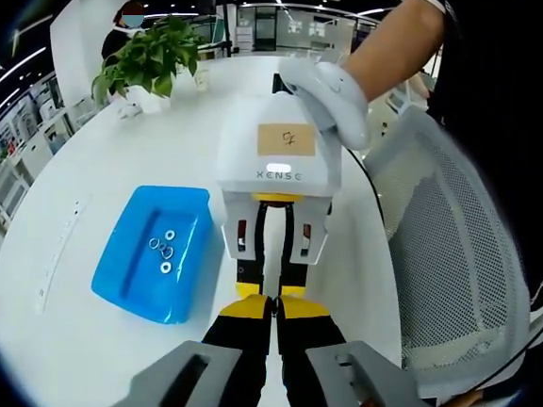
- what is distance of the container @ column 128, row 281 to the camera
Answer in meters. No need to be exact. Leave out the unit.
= 0.20
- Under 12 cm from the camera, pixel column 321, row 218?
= No
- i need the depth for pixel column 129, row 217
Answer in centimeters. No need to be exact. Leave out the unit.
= 22
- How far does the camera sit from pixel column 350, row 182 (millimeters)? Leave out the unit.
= 333
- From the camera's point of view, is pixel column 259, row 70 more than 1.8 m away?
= No
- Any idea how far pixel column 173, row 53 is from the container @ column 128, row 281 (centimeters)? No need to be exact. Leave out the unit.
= 60
